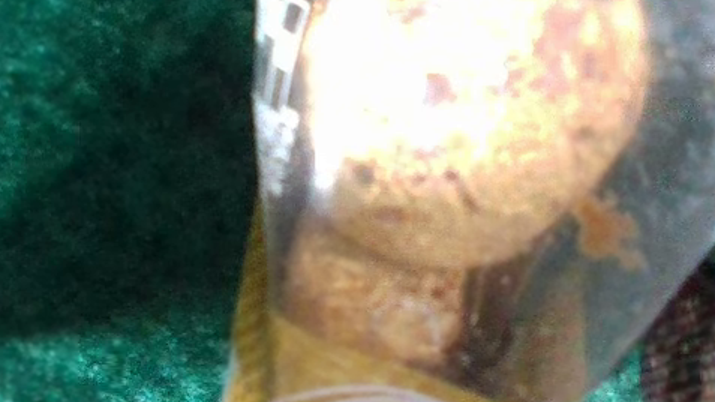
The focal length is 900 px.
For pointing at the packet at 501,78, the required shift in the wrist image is up.
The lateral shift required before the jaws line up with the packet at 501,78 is 16 mm to the right.
